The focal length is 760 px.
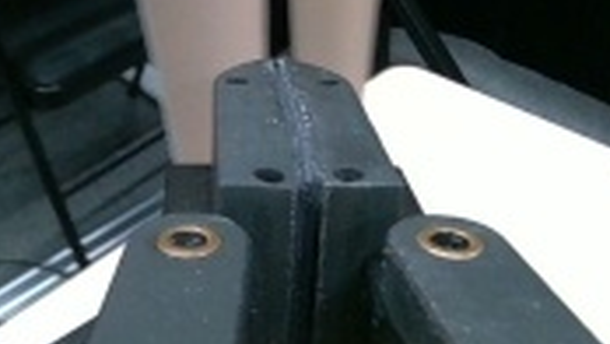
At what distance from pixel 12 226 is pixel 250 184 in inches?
59.18

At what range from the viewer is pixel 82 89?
3.799 ft

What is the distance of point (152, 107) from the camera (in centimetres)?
175.2

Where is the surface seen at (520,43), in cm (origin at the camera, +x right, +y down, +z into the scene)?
(41.1, -25.0, 151.4)

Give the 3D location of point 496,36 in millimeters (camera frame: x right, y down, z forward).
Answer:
(373, -270, 1546)

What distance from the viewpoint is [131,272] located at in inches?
2.79

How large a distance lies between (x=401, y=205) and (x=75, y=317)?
0.448 meters

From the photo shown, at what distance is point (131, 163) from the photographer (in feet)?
5.247

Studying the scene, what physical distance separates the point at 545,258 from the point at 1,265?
3.746 ft

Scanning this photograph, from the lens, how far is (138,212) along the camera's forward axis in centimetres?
148.6

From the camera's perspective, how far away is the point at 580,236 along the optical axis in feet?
1.772

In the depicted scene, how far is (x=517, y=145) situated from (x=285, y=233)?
1.829 feet

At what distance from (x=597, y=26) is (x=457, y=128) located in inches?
34.17

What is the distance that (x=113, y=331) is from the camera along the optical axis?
2.49 inches

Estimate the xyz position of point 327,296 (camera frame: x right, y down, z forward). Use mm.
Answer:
(2, 14, 89)

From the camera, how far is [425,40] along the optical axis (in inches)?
61.48

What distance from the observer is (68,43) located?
1.161 meters
